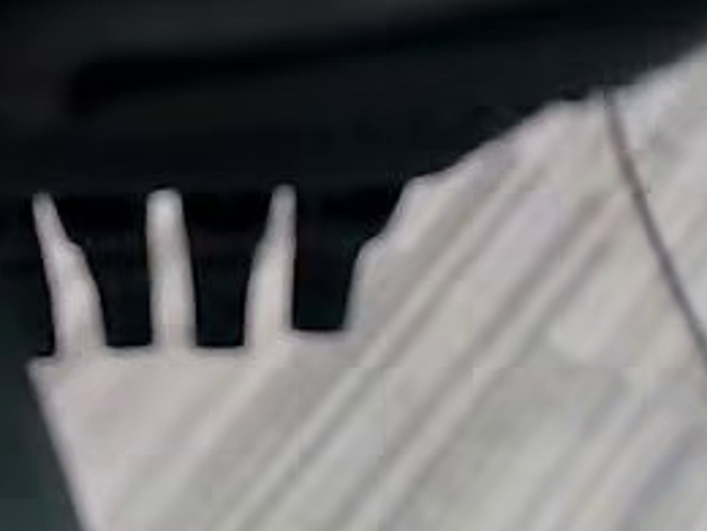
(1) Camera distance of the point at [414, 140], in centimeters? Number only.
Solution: 6.9
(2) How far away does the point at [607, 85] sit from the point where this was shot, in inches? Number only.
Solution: 2.7
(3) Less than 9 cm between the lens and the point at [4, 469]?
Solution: Yes.
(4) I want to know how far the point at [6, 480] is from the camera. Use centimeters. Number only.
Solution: 7.0
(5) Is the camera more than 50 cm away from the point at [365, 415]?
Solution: Yes.
